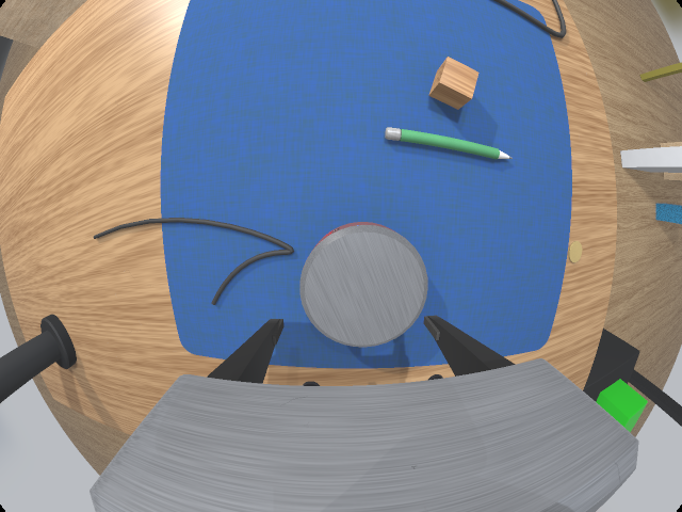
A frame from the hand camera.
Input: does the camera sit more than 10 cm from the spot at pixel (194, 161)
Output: yes
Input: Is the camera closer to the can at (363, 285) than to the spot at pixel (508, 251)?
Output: yes
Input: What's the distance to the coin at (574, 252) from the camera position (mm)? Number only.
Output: 190
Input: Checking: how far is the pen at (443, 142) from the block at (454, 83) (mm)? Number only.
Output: 45
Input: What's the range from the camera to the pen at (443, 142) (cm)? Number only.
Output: 16.9
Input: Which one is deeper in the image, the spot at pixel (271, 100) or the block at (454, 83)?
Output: spot at pixel (271, 100)
